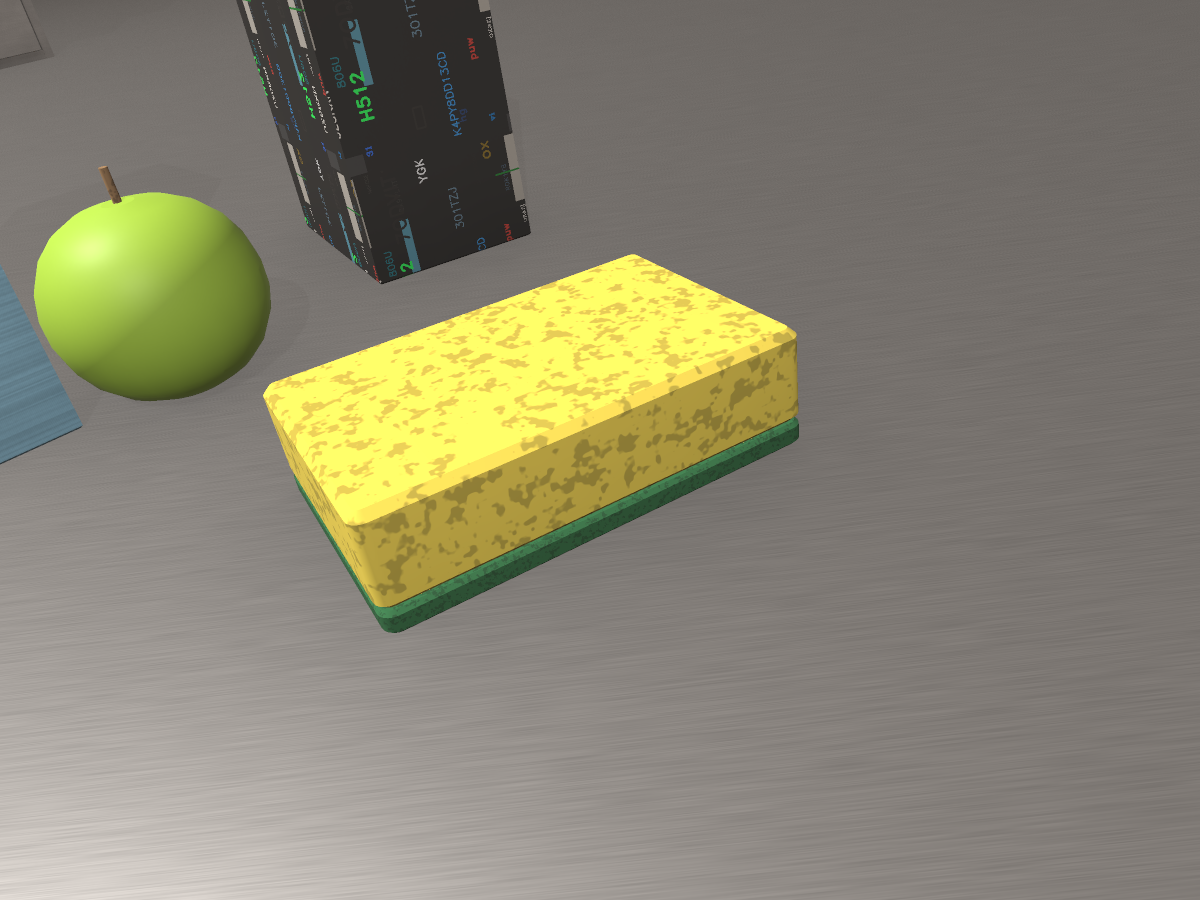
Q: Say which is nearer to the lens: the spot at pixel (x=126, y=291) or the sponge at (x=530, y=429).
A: sponge at (x=530, y=429)
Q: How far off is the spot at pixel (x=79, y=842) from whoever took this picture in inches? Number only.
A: 6.2
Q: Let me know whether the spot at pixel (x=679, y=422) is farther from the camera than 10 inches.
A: No.
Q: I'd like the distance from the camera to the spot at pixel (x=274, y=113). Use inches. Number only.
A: 15.5
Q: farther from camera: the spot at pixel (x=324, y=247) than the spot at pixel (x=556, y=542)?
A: Yes.
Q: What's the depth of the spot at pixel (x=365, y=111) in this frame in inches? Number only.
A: 12.7
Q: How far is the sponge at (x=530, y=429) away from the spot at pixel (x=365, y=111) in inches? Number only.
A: 7.4
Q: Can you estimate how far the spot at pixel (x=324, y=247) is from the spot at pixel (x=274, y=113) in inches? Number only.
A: 2.3
